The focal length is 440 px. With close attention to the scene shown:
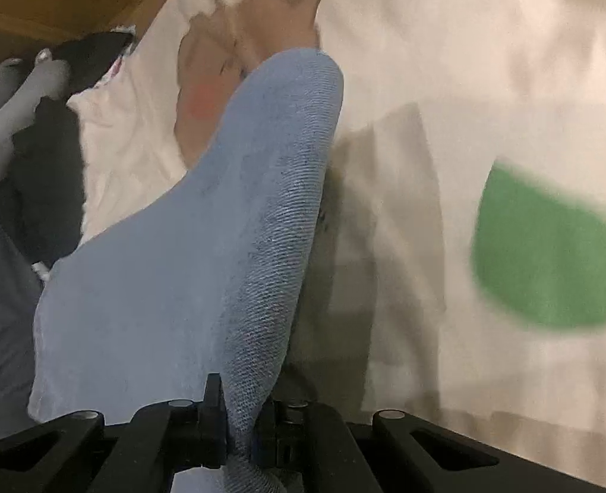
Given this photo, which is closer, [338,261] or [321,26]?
[338,261]

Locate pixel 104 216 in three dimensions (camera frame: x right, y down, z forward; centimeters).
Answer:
(-24.2, -4.0, 50.9)

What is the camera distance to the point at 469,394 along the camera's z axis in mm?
162

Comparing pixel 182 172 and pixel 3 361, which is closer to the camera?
pixel 182 172

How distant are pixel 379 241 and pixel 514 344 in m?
0.081

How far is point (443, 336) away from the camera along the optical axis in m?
0.177

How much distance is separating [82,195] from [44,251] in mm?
151

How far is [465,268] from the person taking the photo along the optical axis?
17.4 cm

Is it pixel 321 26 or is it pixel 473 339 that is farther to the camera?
pixel 321 26

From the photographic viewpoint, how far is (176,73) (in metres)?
0.414

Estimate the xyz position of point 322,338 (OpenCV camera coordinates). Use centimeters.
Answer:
(1.0, 4.7, 22.7)

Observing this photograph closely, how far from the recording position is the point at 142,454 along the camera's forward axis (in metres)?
0.068

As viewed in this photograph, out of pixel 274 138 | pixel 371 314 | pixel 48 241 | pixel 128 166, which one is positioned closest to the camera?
pixel 274 138

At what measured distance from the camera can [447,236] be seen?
18.2 cm

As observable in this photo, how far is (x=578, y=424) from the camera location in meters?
0.127

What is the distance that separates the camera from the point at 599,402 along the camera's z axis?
123mm

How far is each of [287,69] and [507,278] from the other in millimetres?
112

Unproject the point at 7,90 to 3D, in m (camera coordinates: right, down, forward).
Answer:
(-0.544, -0.313, 0.672)

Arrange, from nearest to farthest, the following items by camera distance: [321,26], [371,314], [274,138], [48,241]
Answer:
[274,138]
[371,314]
[321,26]
[48,241]

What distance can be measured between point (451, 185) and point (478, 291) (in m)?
0.046

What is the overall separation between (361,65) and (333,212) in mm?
83

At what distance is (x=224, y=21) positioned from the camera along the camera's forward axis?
1.094 ft

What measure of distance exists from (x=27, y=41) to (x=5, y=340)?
0.555 meters
